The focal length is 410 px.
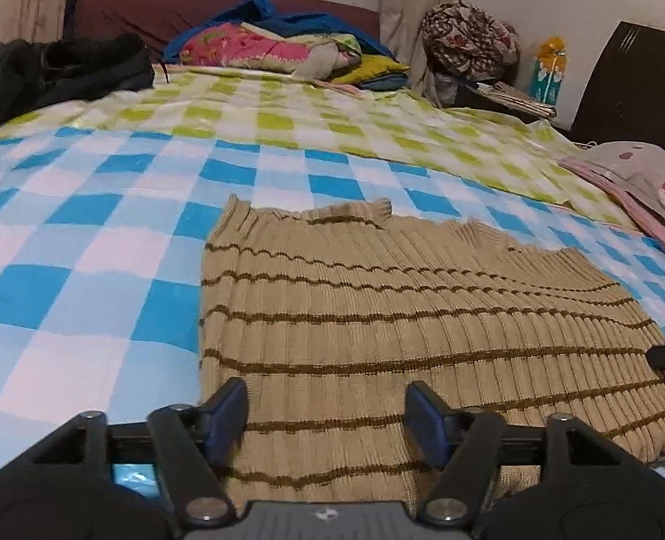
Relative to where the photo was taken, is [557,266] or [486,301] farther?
[557,266]

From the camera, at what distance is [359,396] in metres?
0.166

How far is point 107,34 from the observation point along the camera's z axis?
1558 millimetres

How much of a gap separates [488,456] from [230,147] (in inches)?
17.97

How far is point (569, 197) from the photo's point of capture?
2.293 feet

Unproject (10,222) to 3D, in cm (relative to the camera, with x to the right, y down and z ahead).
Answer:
(-25.2, -4.2, 24.6)

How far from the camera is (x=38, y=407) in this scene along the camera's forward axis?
0.442 feet

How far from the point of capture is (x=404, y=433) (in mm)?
153

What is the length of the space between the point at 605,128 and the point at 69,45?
1.613 metres

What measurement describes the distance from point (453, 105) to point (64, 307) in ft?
6.542

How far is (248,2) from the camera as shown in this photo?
1514mm

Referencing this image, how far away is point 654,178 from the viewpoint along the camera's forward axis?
68.9cm

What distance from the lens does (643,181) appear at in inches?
27.89

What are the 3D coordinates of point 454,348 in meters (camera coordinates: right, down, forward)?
(0.058, 0.037, 0.186)

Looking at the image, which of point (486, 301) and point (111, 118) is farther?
point (111, 118)

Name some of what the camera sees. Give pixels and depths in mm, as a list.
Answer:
- blue-and-white checked sheet [48,253]: 226 mm
- dark bag [11,77]: 450 mm

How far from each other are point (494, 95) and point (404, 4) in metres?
0.743

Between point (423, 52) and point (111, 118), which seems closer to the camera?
point (111, 118)
